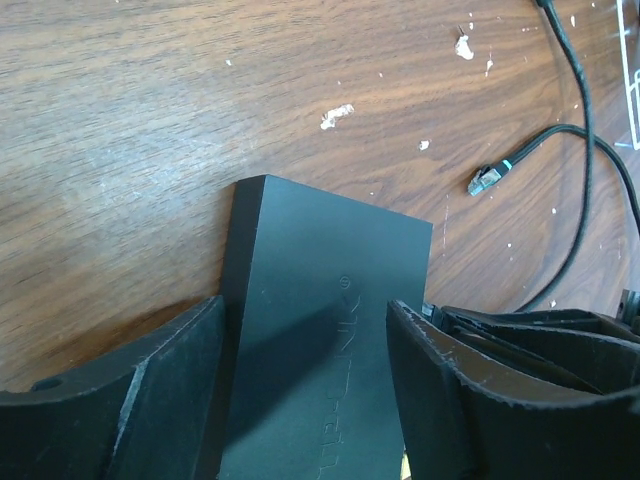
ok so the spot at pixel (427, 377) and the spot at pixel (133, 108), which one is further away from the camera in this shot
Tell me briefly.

The spot at pixel (133, 108) is the more distant one.

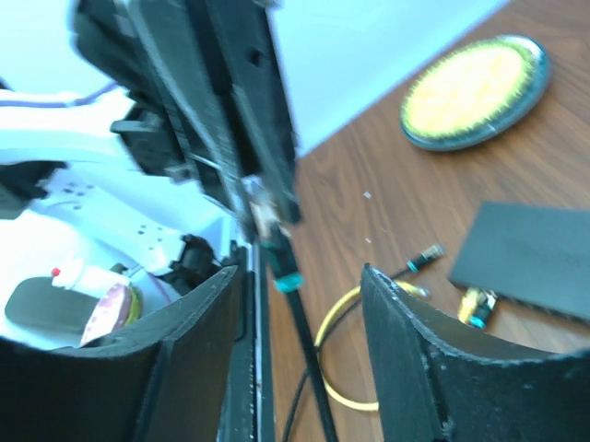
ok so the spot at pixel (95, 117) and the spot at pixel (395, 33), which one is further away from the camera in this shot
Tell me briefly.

The spot at pixel (395, 33) is the more distant one.

